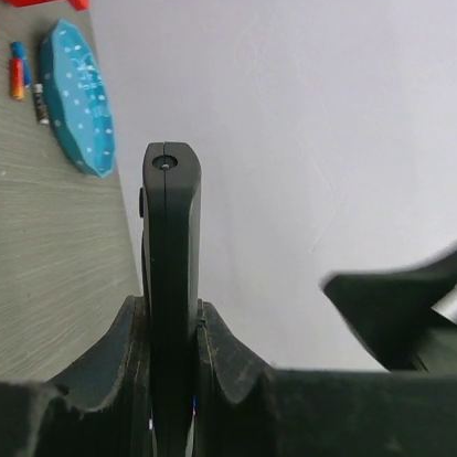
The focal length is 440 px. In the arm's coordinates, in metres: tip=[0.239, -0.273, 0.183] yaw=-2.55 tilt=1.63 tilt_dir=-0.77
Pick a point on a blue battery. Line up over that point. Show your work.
Blue battery: pixel (18, 49)
Spot straight below the gripper: left of the image
Gap right in the image: about -0.048 m, after correcting for the viewing angle (in raw pixels, the point is right of the landing spot)
Gap up in the image: about 0.359 m
Image right, in the arm's axes = (cos(yaw), sin(yaw)) = (cos(-2.55), sin(-2.55)) = (-0.830, -0.558)
Image up, in the arm's axes = (-sin(yaw), cos(yaw)) = (0.558, -0.830)
Move = gap right * image right + gap up * image up = -0.048 * (-0.830, -0.558) + 0.359 * (0.558, -0.830) = (0.240, -0.271) m
Goal = tip + move = (0.239, -0.273) + (0.240, -0.271) = (0.479, -0.544) m
Distance to move = sqrt(0.240^2 + (-0.271)^2) = 0.362 m
Already lined up (within 0.02 m)? 0.362 >= 0.02, so no
